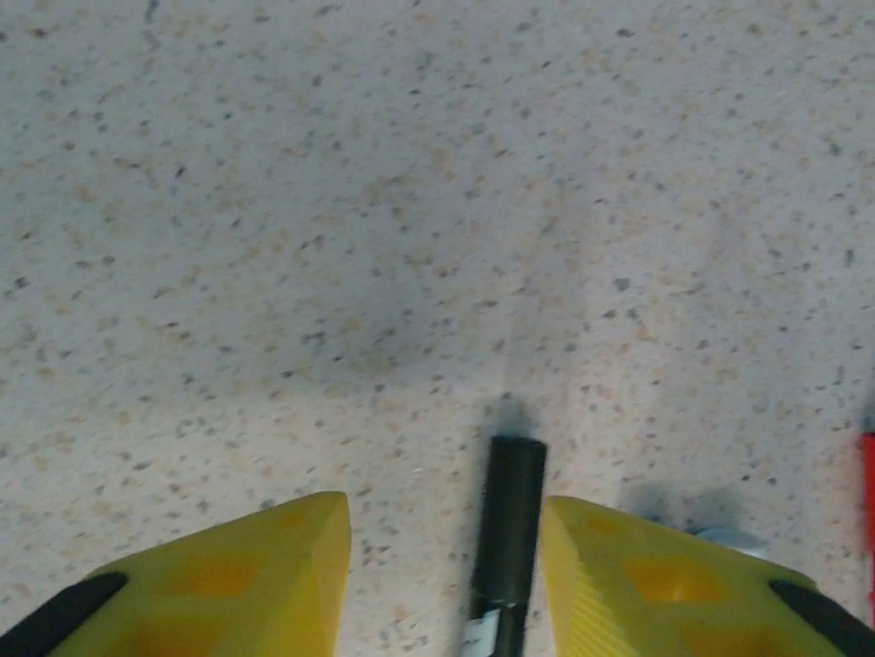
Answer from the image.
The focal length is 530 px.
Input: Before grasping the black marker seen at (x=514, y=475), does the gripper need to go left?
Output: no
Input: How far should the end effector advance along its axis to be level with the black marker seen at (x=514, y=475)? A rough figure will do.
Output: around 3 centimeters
